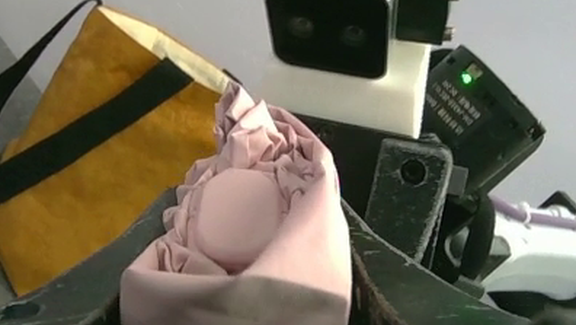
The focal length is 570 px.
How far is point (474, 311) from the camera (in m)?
0.07
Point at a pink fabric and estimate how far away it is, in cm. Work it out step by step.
Location: (236, 303)
Edge pixels: (130, 266), (351, 286)
Span in the image = √((351 - 130)² + (286 - 266)²) = 222 px
Real span ≈ 3.5 cm
Depth = focal length · real span / span in the image = 570 · 3.5 / 222 = 9.0 cm
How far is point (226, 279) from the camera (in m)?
0.08
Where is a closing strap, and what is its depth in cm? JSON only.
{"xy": [54, 152], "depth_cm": 50.0}
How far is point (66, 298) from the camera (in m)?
0.08
